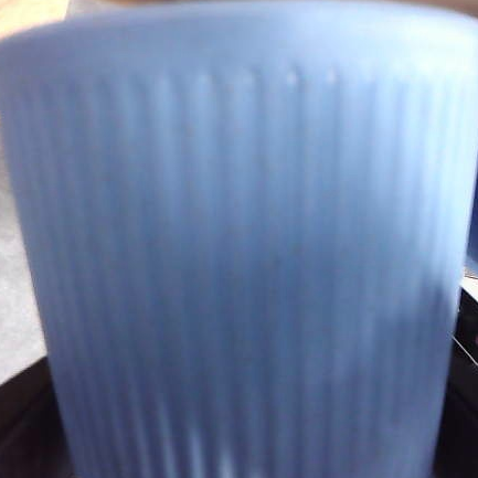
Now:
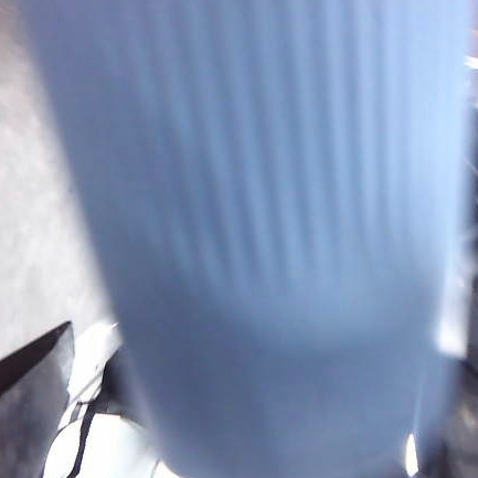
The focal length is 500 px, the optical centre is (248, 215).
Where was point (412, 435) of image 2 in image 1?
out of view
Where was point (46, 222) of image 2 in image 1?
hidden
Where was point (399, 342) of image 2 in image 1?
out of view
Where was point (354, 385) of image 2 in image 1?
out of view
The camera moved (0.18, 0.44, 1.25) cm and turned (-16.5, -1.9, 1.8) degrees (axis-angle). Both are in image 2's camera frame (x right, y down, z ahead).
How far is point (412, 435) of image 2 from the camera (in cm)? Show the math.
Match in image 1: out of view, so can't triangulate
Depth by eye ≈ 9.2 cm
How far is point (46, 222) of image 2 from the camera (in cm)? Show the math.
Match in image 1: hidden, so can't triangulate
Depth by eye ≈ 28.5 cm
